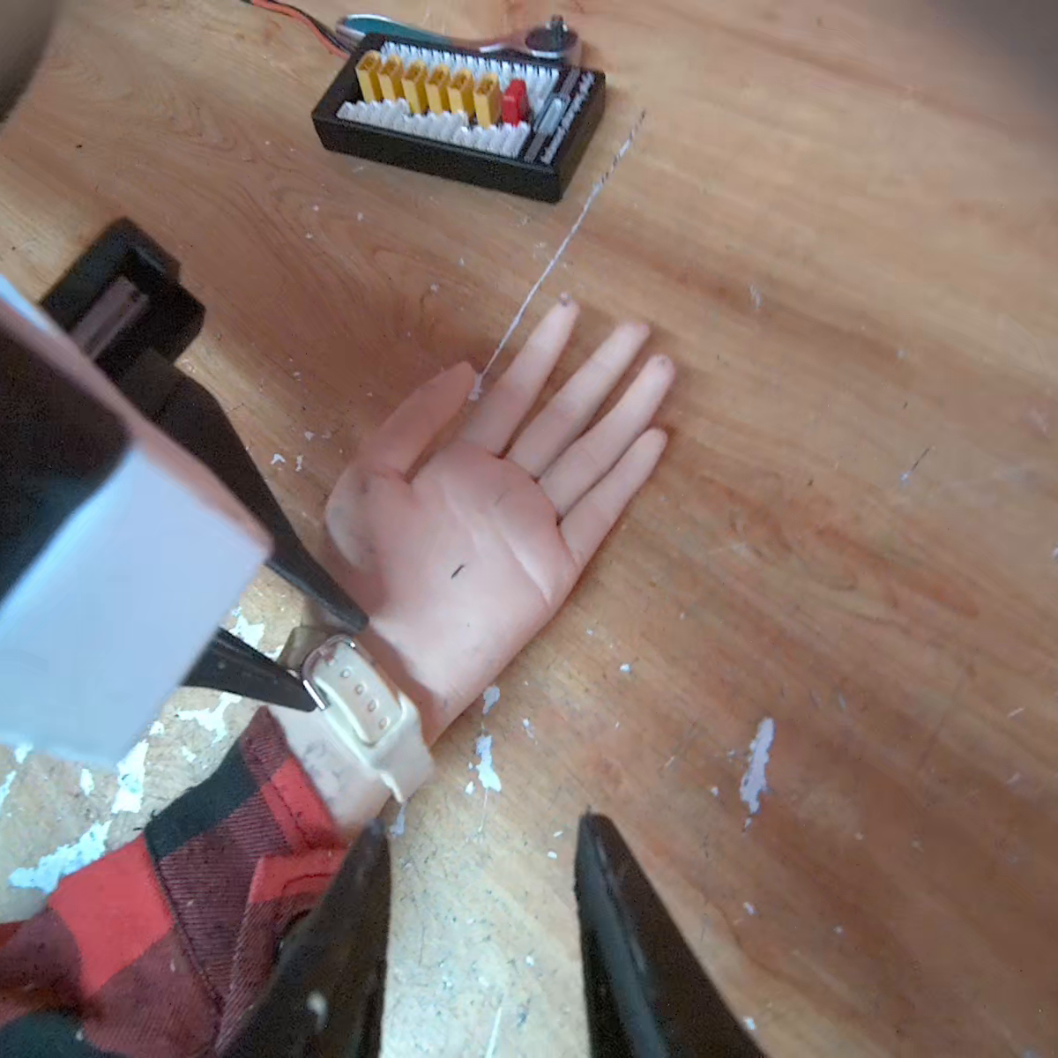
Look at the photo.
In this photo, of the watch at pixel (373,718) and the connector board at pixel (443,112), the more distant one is the connector board.
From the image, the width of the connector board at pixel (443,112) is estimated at 7.0 cm.
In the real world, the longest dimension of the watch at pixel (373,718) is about 5.0 cm.
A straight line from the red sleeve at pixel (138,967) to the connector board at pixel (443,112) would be 34.6 cm long.
